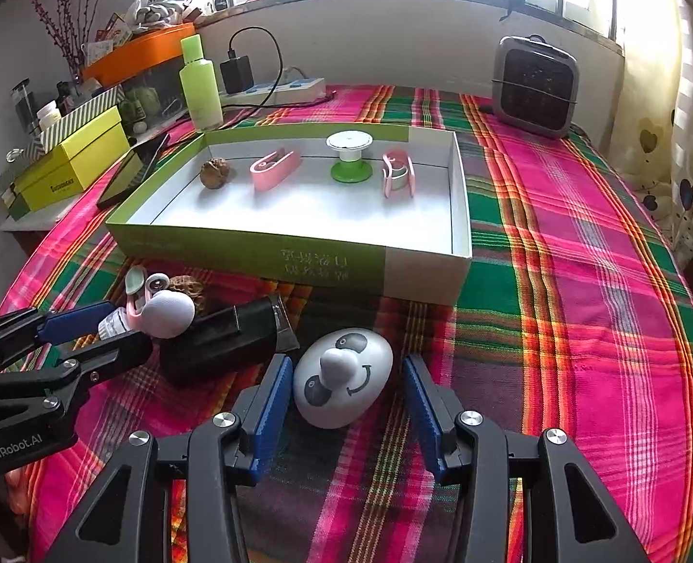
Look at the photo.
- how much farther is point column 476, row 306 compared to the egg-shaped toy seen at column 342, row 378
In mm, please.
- 40 mm
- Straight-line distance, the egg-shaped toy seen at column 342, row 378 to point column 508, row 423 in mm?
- 76 mm
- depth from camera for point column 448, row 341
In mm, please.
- 132 mm
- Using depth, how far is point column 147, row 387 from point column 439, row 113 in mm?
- 422 mm
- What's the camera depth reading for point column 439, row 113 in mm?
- 339 mm
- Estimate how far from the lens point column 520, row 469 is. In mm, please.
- 60 mm
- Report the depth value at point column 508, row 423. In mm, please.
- 104 mm
